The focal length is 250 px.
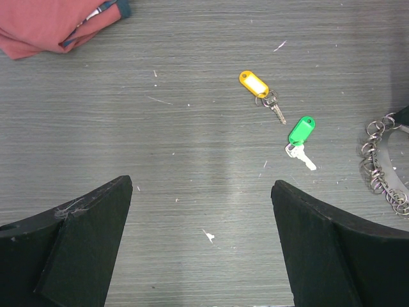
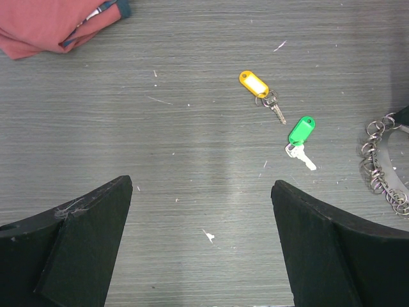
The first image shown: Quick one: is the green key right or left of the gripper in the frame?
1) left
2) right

2) right

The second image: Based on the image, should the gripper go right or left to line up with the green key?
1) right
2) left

1) right

